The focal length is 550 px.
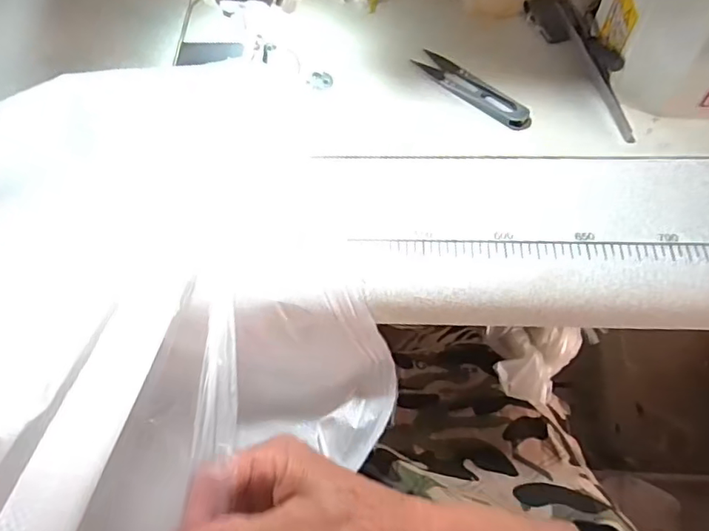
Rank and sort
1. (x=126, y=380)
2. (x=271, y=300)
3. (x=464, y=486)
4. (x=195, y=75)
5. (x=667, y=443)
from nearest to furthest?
(x=126, y=380) → (x=271, y=300) → (x=195, y=75) → (x=464, y=486) → (x=667, y=443)

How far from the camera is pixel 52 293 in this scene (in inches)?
10.85

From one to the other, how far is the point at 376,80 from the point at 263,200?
13.4cm

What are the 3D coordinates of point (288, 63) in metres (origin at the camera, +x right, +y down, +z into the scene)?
(-0.049, -0.151, 0.412)

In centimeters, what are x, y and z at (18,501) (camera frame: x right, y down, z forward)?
(-13.4, 9.4, 22.0)

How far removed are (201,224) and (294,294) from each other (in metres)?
0.069

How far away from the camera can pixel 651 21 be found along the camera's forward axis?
13.18 inches

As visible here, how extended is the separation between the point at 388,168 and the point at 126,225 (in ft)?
0.551

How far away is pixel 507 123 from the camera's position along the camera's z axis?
37.8cm

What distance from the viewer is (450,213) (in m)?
0.347

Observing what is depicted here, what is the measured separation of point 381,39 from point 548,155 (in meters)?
0.160

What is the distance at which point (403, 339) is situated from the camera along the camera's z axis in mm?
697

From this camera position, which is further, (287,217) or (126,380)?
(287,217)

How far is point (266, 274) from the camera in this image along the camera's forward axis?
0.333 metres

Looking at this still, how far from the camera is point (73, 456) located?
0.238m

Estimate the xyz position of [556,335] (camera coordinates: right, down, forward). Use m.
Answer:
(0.179, 0.062, 0.491)

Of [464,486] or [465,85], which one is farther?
[464,486]

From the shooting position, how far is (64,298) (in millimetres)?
277

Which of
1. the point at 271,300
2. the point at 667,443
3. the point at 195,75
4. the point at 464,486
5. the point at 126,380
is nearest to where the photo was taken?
the point at 126,380

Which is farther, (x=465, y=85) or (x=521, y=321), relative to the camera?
(x=465, y=85)

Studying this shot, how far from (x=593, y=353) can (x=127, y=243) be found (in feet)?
2.611

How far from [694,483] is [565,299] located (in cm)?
72.0

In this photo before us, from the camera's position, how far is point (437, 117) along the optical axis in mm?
386
